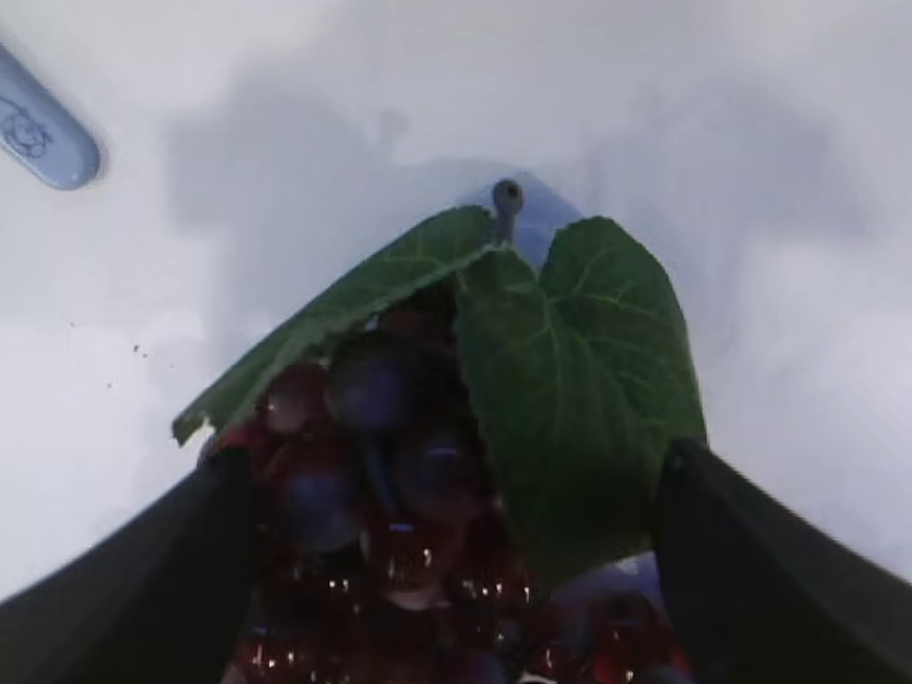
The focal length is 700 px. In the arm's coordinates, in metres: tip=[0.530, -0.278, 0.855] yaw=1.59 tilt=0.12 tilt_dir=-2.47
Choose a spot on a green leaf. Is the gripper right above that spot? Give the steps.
Green leaf: at (562, 435)
Spot straight below the gripper: (451, 461)
Error right in the picture ≈ 0.017 m
Error up in the picture ≈ 0.011 m
Picture right, in the arm's axes = (cos(yaw), sin(yaw)) = (cos(1.59), sin(1.59)) = (-0.019, 1.000)
Picture up, in the arm's axes = (-sin(yaw), cos(yaw)) = (-1.000, -0.019)
Move = error right × picture right + error up × picture up = 0.017 × (-0.019, 1.000) + 0.011 × (-1.000, -0.019) = (-0.011, 0.017) m
Goal = tip + move = (0.530, -0.278) + (-0.011, 0.017) = (0.519, -0.261) m
Length of the move = √((-0.011)² + 0.017²) = 0.02025 m
Lined up (within 0.02 m)? 0.02025 ≥ 0.02, so no
